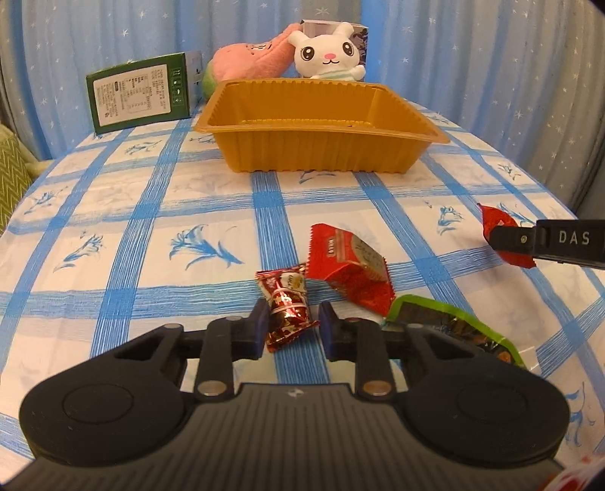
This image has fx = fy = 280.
Operator: depth from camera for point x=115, y=106
Robot: 40.3 centimetres
Operator: What's the front-to-back distance from point x=173, y=264 to point x=472, y=48, relative to the camera?
Robot: 36.9 centimetres
Operator: Determine whether point x=401, y=173 is located at a distance greater than 71 centimetres from the camera.
Robot: no
Operator: Estimate the camera's range to point x=255, y=298.
Robot: 18.1 centimetres
Operator: how far point x=491, y=235 from point x=255, y=298
Robot: 18.1 centimetres
